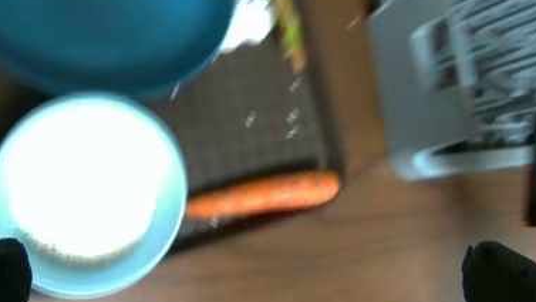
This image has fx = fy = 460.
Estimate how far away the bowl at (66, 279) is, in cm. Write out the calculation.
Real size ≈ 12.2 cm
Edges: (23, 119), (153, 267)
Apparent size = √((153 − 23)² + (267 − 119)²) = 197 px
Depth = focal length × real size / apparent size = 460 × 12.2 / 197 = 28.5 cm
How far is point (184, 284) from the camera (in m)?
0.346
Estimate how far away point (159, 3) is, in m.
0.371
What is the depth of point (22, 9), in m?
0.326
